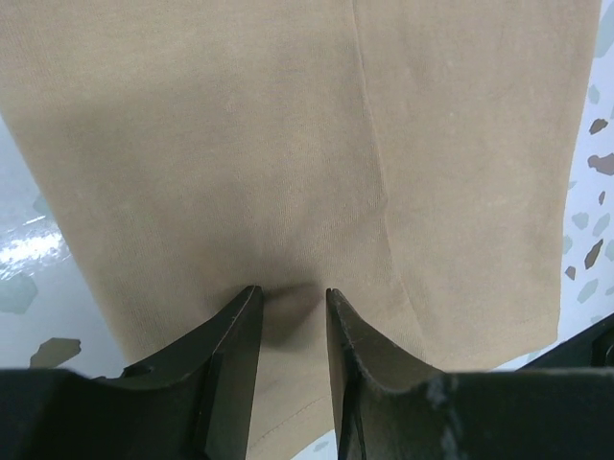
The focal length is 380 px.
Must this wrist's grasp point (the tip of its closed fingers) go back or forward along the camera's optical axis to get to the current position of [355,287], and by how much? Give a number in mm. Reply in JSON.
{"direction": "forward", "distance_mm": 24}

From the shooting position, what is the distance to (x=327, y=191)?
0.151 meters

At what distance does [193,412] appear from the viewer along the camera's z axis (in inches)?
2.43

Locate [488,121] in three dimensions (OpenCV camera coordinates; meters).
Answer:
(0.080, -0.051, 0.169)

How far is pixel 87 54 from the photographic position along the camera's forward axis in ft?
0.350

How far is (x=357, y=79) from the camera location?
0.465 feet

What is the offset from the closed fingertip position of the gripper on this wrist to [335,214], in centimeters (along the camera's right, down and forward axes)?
(1.7, -3.2, 0.7)

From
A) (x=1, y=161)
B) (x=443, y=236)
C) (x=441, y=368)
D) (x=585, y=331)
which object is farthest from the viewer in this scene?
(x=585, y=331)

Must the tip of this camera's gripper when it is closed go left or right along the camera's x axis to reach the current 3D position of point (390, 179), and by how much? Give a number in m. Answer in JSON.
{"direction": "right", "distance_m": 0.041}

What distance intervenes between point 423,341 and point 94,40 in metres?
0.195

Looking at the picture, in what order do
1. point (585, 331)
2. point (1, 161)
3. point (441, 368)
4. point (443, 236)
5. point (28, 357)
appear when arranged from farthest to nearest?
point (585, 331), point (441, 368), point (443, 236), point (28, 357), point (1, 161)

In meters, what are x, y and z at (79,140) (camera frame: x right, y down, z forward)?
(-0.072, -0.028, 0.114)

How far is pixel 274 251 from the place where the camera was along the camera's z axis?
150mm

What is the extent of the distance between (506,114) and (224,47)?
0.129 m

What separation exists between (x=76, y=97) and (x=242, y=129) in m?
0.050

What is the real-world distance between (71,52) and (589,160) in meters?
0.242

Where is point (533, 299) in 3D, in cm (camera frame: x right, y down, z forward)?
(13.7, 4.1, 23.0)

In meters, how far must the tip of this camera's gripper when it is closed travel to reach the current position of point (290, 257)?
0.015

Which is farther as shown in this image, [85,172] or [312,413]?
[312,413]

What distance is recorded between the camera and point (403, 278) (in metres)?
0.183

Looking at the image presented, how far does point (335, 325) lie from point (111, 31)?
0.350 ft

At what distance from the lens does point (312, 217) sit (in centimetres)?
15.2

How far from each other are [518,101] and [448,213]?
0.060m

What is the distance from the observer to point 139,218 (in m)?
0.128

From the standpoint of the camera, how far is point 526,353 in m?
0.246

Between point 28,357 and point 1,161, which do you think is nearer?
point 1,161

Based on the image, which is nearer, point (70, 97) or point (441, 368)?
point (70, 97)
